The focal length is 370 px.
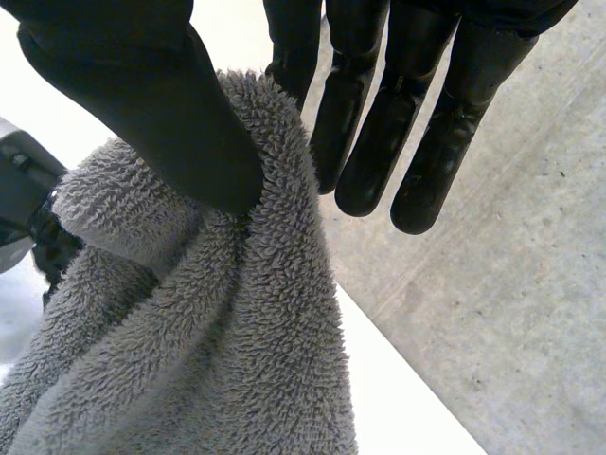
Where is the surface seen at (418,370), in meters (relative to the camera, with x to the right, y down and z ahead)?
(0.224, 0.275, 0.702)

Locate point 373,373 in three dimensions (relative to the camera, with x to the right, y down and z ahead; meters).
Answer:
(0.127, 0.256, 0.637)

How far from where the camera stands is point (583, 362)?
0.553 metres

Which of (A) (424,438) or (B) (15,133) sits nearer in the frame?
(B) (15,133)

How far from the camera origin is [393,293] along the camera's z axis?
748mm

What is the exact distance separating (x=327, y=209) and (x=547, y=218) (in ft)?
1.421

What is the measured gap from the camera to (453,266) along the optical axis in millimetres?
681

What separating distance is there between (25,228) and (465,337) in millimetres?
662

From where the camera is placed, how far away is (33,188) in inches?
8.65

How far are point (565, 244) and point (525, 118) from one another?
0.721ft

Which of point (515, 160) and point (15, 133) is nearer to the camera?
point (15, 133)

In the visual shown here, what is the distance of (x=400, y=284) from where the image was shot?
74.1 centimetres

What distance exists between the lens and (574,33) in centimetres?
59.8

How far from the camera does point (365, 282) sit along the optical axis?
31.01 inches

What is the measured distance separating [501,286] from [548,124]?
279 mm

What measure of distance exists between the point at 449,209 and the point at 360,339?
0.294 metres

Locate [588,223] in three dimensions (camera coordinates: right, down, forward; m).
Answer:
(0.441, -0.002, 0.564)

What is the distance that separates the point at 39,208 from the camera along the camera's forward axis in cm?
22.1

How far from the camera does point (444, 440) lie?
58.7 cm

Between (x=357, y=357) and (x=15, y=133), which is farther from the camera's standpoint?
(x=357, y=357)

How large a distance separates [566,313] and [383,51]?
24.23 inches
